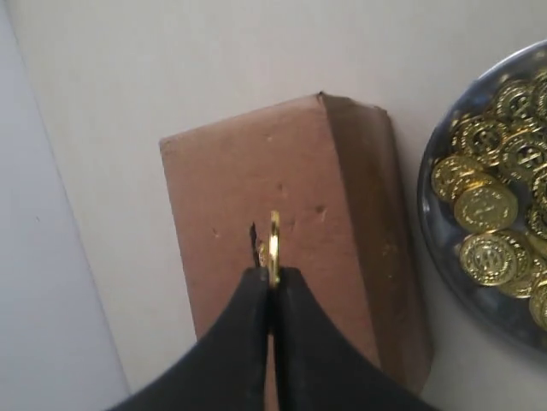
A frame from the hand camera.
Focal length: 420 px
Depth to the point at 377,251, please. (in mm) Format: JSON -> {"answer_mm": 247}
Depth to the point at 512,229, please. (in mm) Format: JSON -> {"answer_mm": 274}
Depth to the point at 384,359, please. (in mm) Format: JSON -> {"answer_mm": 230}
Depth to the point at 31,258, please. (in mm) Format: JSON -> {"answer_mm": 486}
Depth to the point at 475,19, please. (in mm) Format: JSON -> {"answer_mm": 281}
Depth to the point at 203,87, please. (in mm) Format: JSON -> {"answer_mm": 408}
